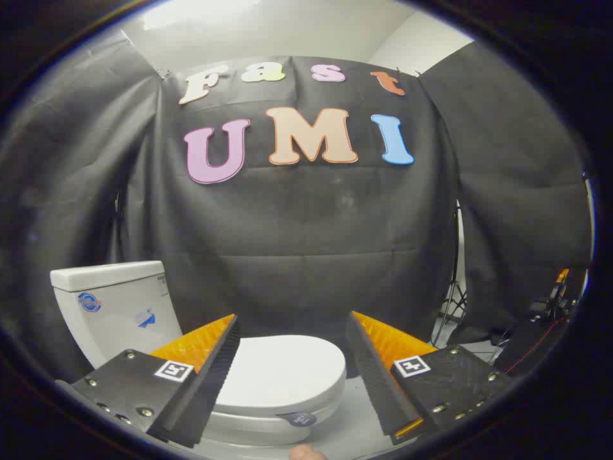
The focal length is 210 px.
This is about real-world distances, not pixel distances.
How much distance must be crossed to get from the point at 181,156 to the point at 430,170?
117.2 cm

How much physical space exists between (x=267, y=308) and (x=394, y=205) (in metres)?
0.698

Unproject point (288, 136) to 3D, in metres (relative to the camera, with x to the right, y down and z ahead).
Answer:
(-0.072, -0.459, 0.811)

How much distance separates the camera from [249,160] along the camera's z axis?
2.656 feet

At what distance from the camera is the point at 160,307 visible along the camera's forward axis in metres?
0.436

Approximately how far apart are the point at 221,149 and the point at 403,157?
81.9 centimetres

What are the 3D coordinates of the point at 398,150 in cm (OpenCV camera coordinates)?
(43.0, -42.6, 84.6)

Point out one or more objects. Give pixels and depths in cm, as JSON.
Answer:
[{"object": "square printed marker", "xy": [174, 370], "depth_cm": 5.4}]

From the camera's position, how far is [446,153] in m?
0.878

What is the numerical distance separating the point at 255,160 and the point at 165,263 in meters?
0.641

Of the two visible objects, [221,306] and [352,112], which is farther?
[352,112]

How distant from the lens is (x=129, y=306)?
31.7 centimetres

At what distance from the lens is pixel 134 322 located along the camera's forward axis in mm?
311

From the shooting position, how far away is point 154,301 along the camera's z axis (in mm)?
416

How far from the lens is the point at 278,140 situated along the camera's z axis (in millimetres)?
809

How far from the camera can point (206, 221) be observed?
2.571ft
